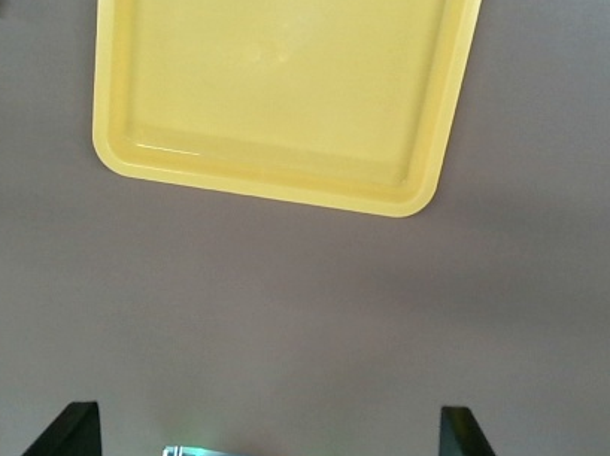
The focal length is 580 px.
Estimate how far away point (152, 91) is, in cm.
55.5
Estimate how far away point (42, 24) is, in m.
0.54
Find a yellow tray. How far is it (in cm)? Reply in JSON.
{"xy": [284, 39], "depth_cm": 54.1}
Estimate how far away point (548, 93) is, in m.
0.56
